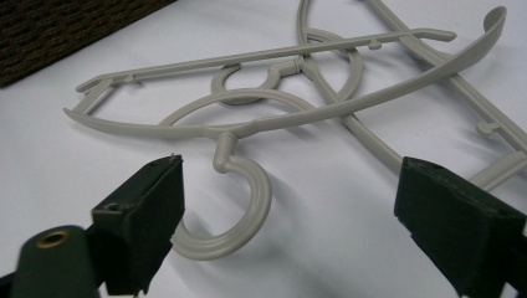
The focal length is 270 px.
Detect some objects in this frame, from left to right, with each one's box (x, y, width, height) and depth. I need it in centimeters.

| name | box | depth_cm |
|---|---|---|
| brown woven basket | [0, 0, 175, 87] | 29.9 |
| gray plastic hanger | [65, 1, 441, 259] | 17.7 |

